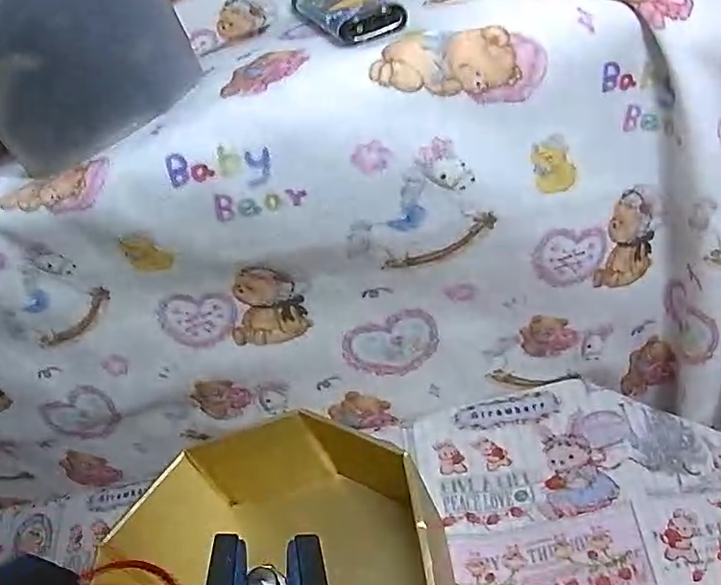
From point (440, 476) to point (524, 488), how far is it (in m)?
0.03

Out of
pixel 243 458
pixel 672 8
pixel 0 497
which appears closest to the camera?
pixel 672 8

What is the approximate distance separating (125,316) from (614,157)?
17.7 centimetres

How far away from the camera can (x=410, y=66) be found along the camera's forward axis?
0.509ft

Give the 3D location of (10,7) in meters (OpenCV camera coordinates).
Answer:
(-0.100, -0.093, 0.142)

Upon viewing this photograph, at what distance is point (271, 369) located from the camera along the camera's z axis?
0.22 m

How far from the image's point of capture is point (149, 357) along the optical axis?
0.21 m

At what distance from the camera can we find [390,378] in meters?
0.23

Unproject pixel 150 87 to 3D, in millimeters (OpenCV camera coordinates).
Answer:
(-66, -70, 179)

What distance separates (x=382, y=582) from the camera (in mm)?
179

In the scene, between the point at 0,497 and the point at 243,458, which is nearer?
the point at 243,458

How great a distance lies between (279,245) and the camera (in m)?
0.18

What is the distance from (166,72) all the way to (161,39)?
0.039 feet

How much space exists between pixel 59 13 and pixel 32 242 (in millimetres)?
77

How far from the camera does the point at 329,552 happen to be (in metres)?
0.20

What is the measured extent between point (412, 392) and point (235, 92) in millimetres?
134

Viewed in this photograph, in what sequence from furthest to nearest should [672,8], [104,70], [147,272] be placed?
[147,272] > [104,70] > [672,8]

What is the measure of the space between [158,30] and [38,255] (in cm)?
8.7

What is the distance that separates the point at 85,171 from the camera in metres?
0.17

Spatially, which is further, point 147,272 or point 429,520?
point 147,272

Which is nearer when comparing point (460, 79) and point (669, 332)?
point (460, 79)

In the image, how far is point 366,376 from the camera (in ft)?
0.75

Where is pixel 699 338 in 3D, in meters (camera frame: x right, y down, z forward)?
(0.129, 0.011, 0.197)
